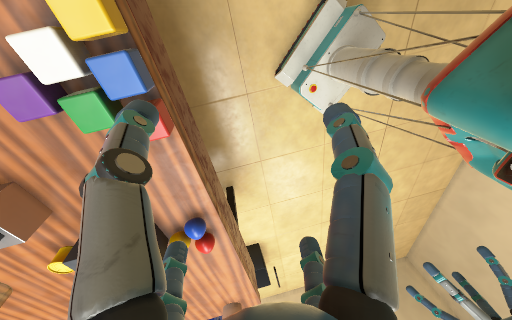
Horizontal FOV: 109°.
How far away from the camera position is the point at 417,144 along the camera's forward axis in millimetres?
1743

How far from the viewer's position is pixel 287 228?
2118mm

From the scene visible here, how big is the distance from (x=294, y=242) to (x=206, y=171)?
213.5 cm

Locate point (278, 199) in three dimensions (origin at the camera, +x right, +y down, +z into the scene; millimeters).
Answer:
(222, 390, 1817)

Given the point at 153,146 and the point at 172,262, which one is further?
the point at 153,146

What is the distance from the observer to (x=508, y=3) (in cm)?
118.1

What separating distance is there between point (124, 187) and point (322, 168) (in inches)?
69.48

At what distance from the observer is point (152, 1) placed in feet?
2.887

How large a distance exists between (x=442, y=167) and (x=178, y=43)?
9.017 ft

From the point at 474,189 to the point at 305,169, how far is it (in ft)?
6.295

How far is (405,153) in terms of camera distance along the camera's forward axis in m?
1.781

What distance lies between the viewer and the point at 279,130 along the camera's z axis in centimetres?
139.1

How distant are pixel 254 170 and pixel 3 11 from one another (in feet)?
4.539

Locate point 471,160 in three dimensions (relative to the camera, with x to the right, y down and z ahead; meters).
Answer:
(0.611, 0.001, 0.522)

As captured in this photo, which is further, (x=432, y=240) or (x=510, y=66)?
(x=432, y=240)

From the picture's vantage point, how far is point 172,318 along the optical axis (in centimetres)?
8.5

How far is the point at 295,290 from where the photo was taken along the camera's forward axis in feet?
10.257

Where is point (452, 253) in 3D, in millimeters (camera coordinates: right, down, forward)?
(2542, 1210, 2382)

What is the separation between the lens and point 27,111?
0.274m

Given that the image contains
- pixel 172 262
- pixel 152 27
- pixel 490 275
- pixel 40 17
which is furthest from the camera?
pixel 490 275

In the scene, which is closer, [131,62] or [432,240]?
[131,62]

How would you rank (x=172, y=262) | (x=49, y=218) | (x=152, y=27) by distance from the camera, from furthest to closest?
(x=49, y=218), (x=152, y=27), (x=172, y=262)

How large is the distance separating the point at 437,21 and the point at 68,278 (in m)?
2.220
